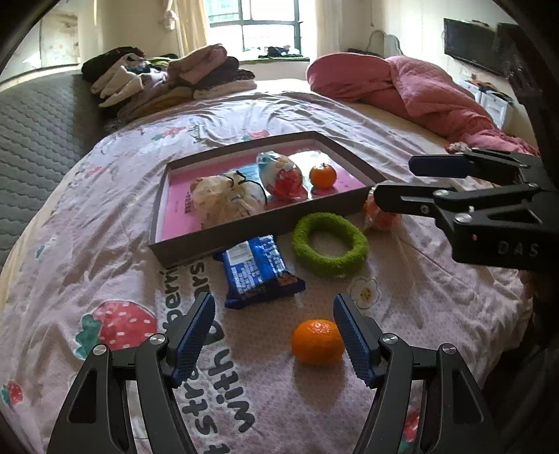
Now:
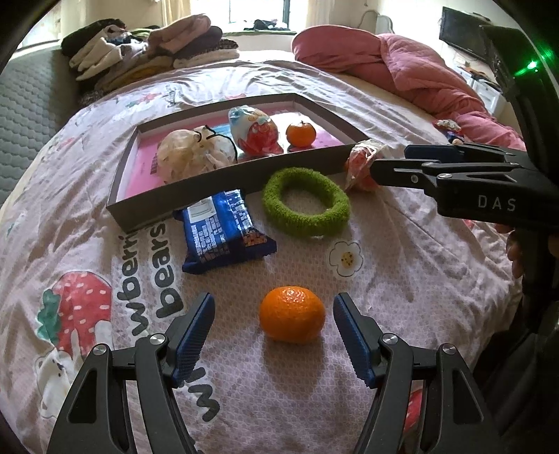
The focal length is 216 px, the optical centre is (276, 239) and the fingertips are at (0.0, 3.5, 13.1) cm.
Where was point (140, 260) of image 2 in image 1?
[183, 294]
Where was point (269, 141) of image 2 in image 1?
[295, 186]
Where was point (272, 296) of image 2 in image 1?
[302, 328]
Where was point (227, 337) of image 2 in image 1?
[263, 361]
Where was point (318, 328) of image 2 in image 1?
[340, 353]
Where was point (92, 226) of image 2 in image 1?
[130, 259]
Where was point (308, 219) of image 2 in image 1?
[332, 261]
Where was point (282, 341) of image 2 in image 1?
[310, 364]
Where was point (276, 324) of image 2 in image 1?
[304, 350]
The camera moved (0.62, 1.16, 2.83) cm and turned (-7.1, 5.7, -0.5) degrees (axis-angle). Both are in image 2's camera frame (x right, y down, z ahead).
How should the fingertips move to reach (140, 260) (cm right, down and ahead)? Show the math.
Same point in image 1: (183, 294)
Lens distortion: too large to triangulate
Estimated depth ≈ 15.8 cm
Right of the camera ≈ -11.5 cm
Down from the camera ≈ 1.7 cm
From the fingertips = (right, down, depth) − fingertips = (-11.5, 1.7, 15.8) − (0.0, 3.5, 13.1) = (-11.5, -1.8, 2.7) cm
Between the fingers? no
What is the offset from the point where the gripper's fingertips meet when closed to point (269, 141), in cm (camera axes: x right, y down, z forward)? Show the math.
Same point in image 1: (295, 186)
Lens distortion: too large to triangulate
Estimated depth ≈ 21.6 cm
Right of the camera ≈ -0.7 cm
Down from the camera ≈ -10.6 cm
From the fingertips = (right, down, depth) − fingertips = (-0.7, -10.6, 21.6) − (0.0, 3.5, 13.1) = (-0.7, -14.1, 8.5) cm
Between the fingers? no
